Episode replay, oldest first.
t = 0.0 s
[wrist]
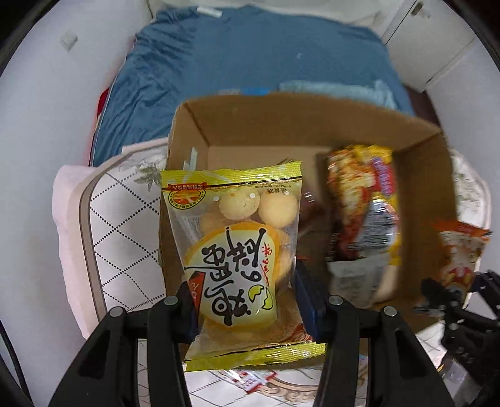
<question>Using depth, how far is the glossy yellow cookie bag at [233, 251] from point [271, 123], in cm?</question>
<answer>15.6 centimetres</answer>
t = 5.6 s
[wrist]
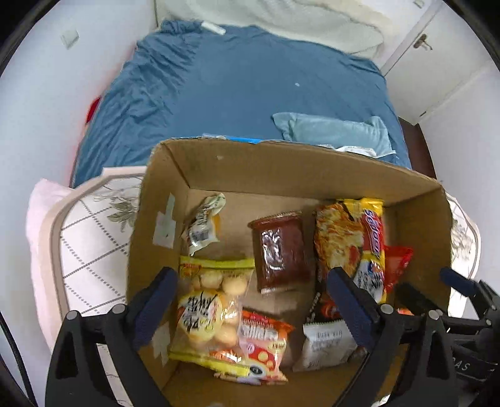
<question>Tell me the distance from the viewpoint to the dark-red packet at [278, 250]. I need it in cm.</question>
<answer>21.9 centimetres</answer>
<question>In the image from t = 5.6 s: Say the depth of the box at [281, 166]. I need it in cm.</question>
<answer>16.9 centimetres</answer>
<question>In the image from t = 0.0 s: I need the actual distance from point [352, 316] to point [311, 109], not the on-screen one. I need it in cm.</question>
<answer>17.8 centimetres</answer>
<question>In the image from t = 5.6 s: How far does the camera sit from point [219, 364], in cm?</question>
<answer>14.2 centimetres</answer>
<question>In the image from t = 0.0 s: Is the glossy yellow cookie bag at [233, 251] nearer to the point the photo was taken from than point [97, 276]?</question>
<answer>yep</answer>
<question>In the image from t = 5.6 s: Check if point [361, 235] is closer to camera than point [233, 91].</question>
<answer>yep</answer>
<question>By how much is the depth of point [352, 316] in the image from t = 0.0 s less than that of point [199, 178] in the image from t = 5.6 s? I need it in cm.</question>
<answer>14.2 centimetres</answer>
